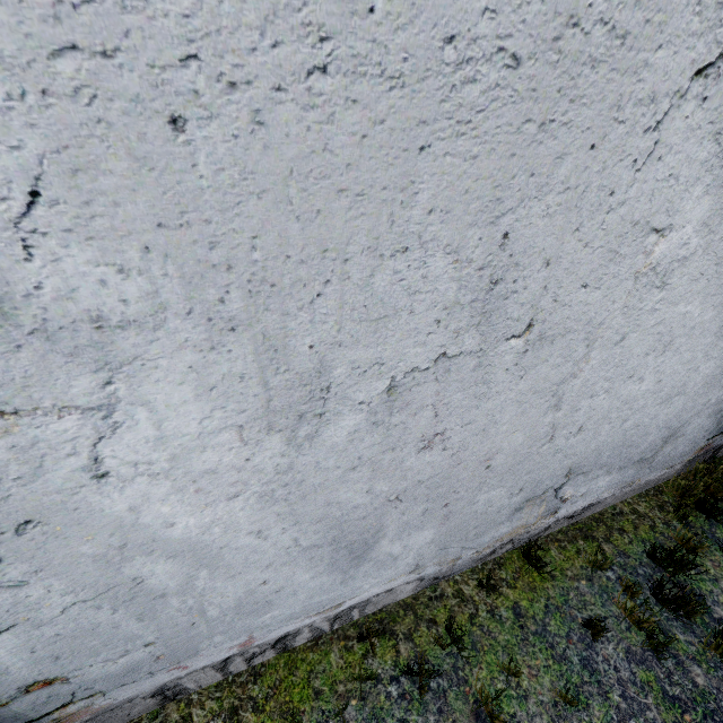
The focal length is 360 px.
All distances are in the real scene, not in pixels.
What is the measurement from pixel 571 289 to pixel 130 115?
2.24 m

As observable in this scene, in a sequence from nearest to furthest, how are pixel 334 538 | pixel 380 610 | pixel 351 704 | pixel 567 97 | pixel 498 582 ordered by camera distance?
pixel 567 97 → pixel 334 538 → pixel 351 704 → pixel 380 610 → pixel 498 582

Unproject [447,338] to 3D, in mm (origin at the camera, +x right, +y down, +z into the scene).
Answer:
(481, -129, 2014)

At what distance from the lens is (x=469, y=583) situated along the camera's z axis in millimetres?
4379

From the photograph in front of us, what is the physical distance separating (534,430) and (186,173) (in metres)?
3.01

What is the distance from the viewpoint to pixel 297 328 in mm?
1619

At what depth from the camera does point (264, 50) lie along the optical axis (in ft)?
3.44

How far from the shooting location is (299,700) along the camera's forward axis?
3.49 metres

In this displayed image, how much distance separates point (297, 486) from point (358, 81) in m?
2.06

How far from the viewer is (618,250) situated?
212cm

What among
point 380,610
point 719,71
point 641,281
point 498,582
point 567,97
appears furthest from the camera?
point 498,582

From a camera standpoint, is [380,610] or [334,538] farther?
[380,610]

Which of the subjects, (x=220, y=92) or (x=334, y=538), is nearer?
(x=220, y=92)

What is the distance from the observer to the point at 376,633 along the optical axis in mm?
3854

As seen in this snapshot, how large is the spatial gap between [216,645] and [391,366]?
3.04 metres

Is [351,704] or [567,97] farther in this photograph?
[351,704]

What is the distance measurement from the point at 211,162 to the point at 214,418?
43.4 inches

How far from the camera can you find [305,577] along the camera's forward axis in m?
3.02

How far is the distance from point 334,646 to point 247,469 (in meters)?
3.05

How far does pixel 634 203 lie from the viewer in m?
1.96

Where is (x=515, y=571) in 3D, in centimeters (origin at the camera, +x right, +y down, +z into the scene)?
(192, 261, 451)

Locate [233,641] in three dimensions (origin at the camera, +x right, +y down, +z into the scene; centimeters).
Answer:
(-113, 247, 320)

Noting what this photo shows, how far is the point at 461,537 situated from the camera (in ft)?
12.5
